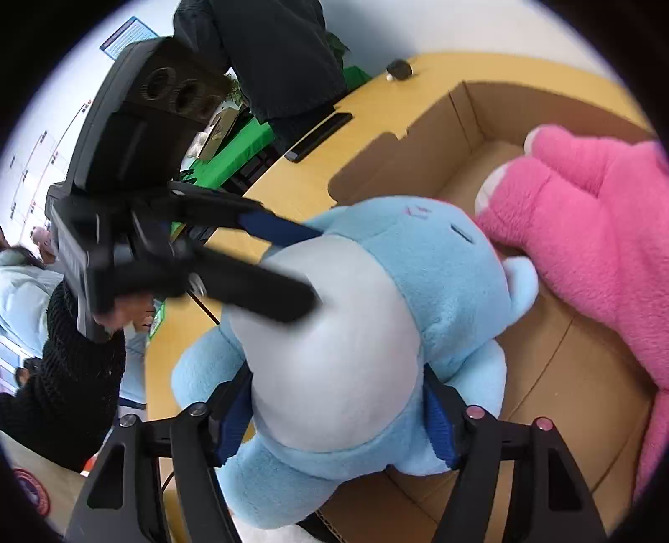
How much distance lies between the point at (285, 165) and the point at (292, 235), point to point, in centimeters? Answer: approx. 41 cm
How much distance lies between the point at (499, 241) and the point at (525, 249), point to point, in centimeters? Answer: approx. 2 cm
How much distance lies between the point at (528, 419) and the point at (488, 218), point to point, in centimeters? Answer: approx. 14 cm
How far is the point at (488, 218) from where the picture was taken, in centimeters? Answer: approx. 15 cm
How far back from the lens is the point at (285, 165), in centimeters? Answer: approx. 48 cm
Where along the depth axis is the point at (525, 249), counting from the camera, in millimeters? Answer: approx. 144 mm
